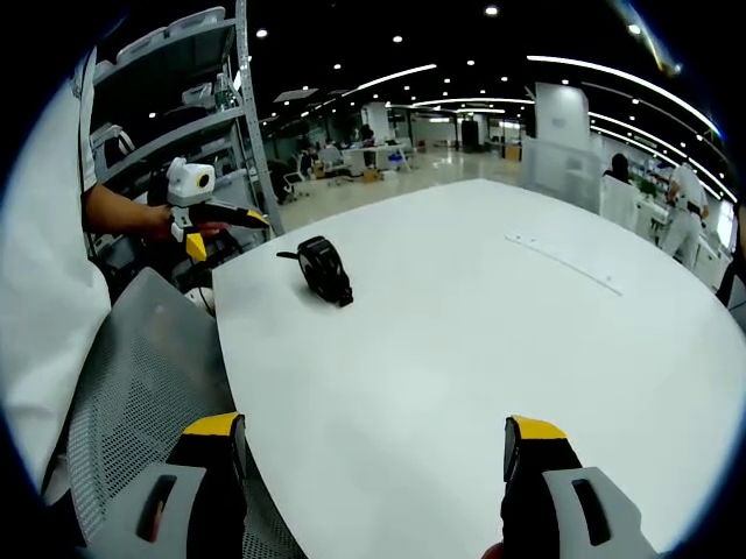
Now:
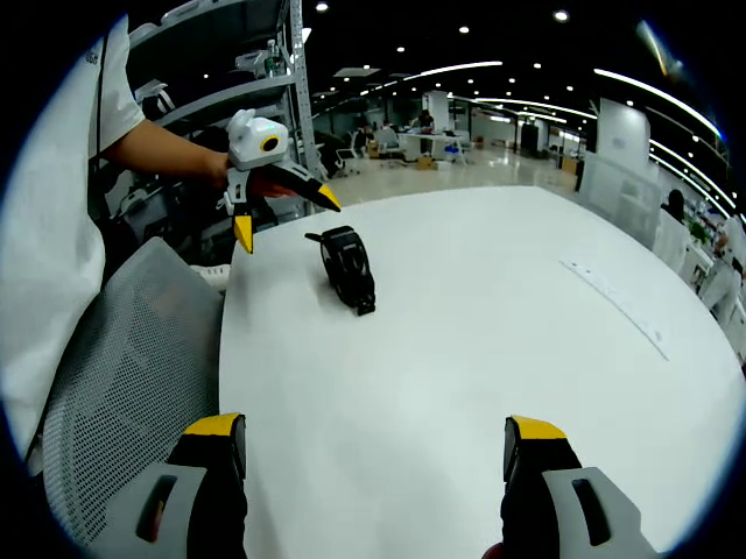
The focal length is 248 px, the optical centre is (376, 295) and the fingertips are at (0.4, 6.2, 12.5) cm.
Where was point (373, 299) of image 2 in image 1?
[350, 292]
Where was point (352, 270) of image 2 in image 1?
[330, 270]
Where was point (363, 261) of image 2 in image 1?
[337, 262]
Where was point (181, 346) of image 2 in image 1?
[185, 360]
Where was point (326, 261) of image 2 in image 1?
[305, 267]
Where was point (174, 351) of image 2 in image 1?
[180, 364]
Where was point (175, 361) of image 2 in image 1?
[182, 373]
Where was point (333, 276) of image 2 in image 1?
[313, 280]
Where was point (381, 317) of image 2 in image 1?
[359, 306]
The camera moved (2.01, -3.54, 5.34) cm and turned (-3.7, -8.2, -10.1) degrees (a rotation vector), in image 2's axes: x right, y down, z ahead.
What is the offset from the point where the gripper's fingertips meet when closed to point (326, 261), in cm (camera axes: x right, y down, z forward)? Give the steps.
In image 1: (305, 267)
Lens distortion: too large to triangulate
Depth ≈ 33.3 cm
Right of the camera ≈ -6.8 cm
Down from the camera ≈ -4.7 cm
Offset = (right, down, depth) − fingertips = (-6.8, -4.7, 33.3) − (0.4, 6.2, 12.5) = (-7.2, -10.9, 20.8) cm
Between the fingers? no
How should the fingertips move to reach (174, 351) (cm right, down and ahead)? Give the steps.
In image 1: (180, 364)
Lens distortion: too large to triangulate
Depth ≈ 21.5 cm
Right of the camera ≈ -23.9 cm
Down from the camera ≈ 6.6 cm
Offset = (right, down, depth) − fingertips = (-23.9, 6.6, 21.5) − (0.4, 6.2, 12.5) = (-24.3, 0.4, 9.0) cm
Between the fingers? no
